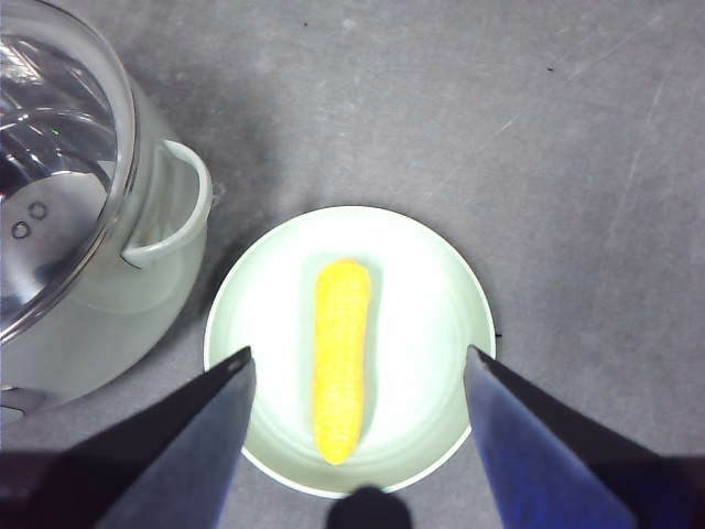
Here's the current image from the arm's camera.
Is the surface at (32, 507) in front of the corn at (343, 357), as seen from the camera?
yes
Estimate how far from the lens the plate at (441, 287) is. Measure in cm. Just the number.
36.9
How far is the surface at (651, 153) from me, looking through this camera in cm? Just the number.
41.1
